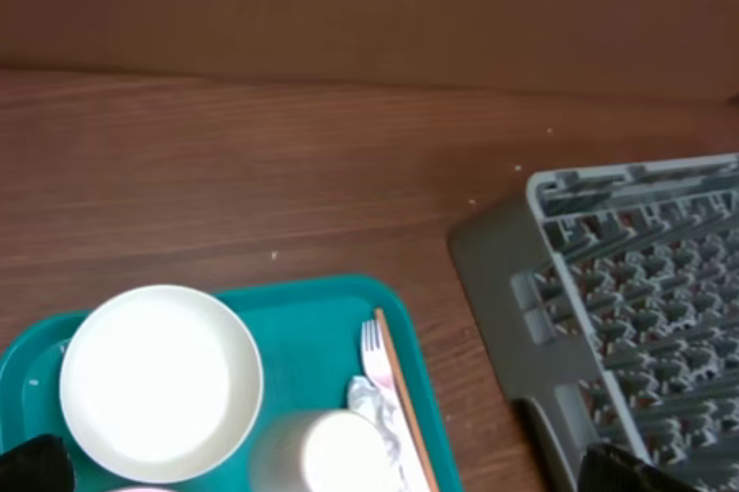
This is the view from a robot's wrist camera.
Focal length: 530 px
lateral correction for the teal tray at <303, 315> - Left
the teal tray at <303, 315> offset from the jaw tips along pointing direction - 29.3 cm
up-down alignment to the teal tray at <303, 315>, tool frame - Down: 14.2 cm
